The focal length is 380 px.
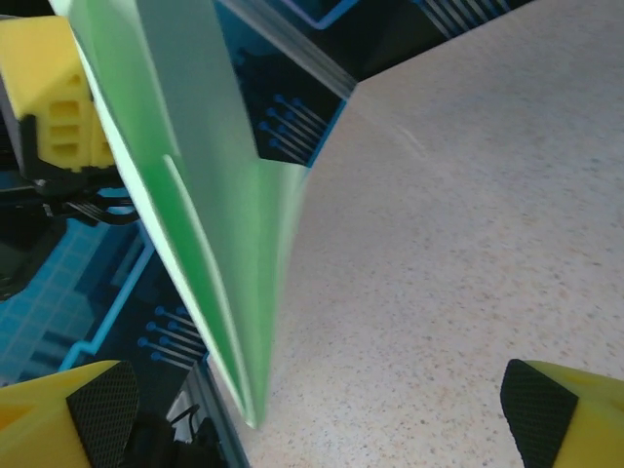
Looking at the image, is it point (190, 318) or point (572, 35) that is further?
point (190, 318)

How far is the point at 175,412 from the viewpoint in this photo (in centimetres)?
80.5

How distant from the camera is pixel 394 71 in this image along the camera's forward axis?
2.451 feet

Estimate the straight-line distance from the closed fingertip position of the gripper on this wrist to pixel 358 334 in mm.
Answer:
370

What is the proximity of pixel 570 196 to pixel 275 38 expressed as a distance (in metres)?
0.726

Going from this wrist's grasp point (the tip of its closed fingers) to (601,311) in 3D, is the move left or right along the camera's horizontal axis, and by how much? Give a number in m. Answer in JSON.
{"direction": "right", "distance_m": 0.194}

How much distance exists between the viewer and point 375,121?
702 mm

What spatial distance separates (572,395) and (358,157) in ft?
2.116

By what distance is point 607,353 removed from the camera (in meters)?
0.242

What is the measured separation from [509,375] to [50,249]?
325mm

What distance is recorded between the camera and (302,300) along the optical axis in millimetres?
598

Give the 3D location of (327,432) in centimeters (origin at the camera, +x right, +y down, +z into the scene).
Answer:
(1.5, 21.1, 41.2)

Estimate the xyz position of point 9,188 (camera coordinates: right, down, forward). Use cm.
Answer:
(-14.7, -2.4, 18.3)

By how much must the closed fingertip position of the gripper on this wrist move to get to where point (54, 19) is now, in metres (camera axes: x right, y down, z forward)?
(-0.090, -0.109, 0.036)

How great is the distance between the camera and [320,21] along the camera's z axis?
2.572 ft

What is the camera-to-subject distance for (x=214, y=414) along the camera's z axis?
2.149 feet

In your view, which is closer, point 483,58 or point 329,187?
point 483,58

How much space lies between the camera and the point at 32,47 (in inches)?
5.12

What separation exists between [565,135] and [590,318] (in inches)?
7.10

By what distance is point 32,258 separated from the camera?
0.273 meters

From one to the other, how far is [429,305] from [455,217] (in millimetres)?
101

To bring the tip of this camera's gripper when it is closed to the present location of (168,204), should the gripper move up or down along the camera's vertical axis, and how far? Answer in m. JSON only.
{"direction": "up", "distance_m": 0.045}

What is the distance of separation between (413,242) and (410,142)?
18.7 cm

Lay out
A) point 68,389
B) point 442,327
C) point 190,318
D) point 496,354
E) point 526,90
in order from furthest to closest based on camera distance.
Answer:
point 190,318 > point 526,90 > point 442,327 > point 496,354 > point 68,389

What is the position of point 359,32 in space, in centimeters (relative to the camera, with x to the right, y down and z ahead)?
(9.1, -40.7, 75.2)

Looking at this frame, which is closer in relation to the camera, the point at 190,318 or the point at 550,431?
the point at 550,431

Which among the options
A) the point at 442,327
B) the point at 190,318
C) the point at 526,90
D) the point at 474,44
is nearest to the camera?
the point at 442,327
